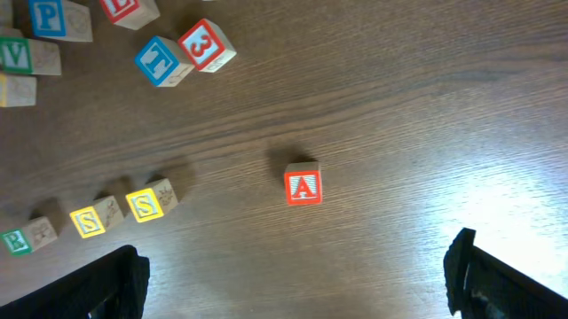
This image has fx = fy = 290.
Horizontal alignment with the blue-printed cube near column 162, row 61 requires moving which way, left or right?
left
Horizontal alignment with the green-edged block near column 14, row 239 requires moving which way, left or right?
left
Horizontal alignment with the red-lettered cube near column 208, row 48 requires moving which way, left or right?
left
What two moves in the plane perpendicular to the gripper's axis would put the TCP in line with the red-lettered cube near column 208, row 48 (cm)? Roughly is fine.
left 6 cm, then up 6 cm
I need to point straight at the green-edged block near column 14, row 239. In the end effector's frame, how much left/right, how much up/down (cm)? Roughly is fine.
left 29 cm, then down 14 cm
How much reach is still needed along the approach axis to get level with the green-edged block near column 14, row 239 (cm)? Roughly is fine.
17 cm
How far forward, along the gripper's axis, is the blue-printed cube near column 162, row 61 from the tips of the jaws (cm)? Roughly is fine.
18 cm
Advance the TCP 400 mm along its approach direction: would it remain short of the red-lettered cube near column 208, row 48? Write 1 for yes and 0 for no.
0
